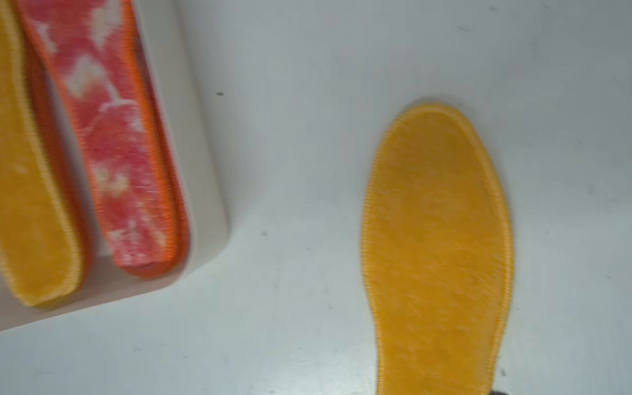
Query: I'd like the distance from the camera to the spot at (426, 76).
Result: Around 18.4 cm.
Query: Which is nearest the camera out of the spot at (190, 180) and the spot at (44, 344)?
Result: The spot at (190, 180).
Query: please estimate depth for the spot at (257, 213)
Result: Around 21.6 cm.
